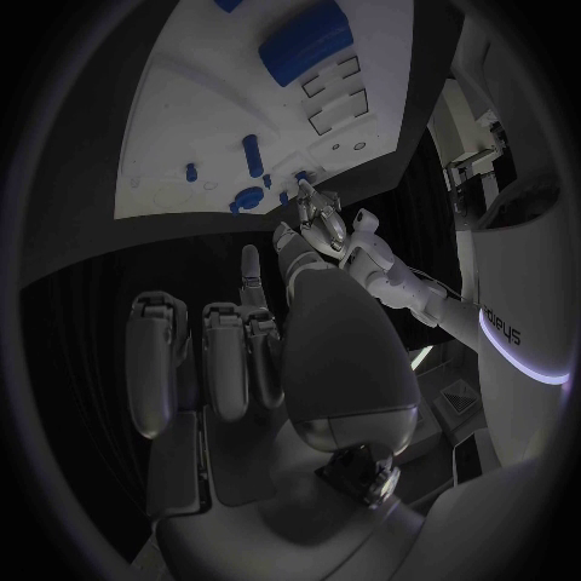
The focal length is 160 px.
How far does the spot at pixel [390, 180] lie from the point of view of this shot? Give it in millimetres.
470
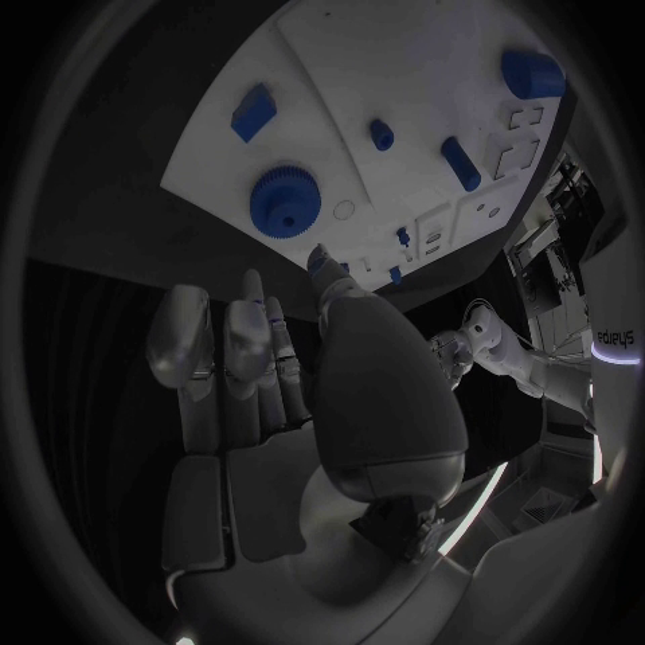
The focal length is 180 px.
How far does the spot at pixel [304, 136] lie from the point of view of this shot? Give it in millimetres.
97
